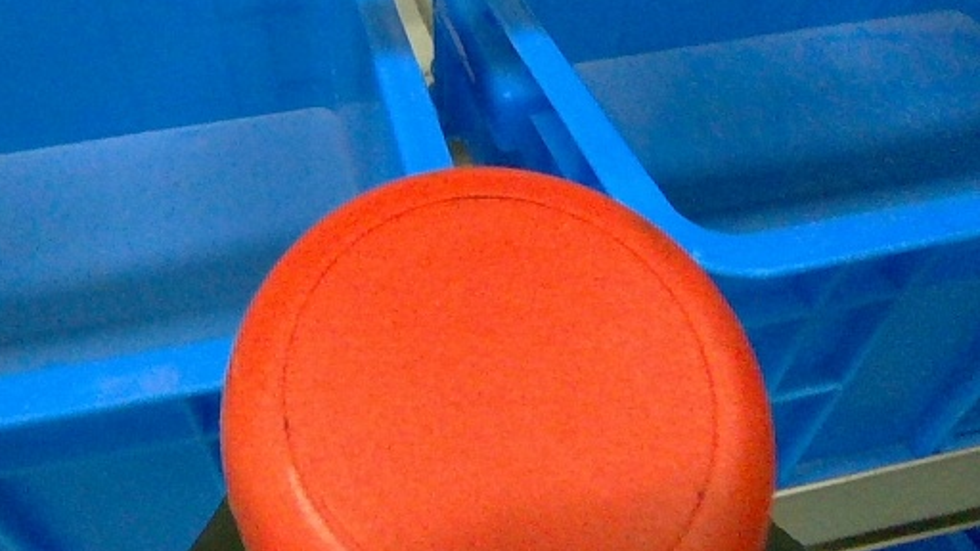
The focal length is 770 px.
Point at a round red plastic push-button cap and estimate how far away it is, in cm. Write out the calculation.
Location: (498, 402)
Edge pixels: (224, 396), (766, 396)
Size in pixels = 766 - 224 = 542 px
Real size ≈ 4.9 cm
Depth = focal length × real size / size in pixels = 770 × 4.9 / 542 = 7.0 cm
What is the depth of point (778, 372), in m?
0.239
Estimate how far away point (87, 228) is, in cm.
45.0
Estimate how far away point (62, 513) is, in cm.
21.5
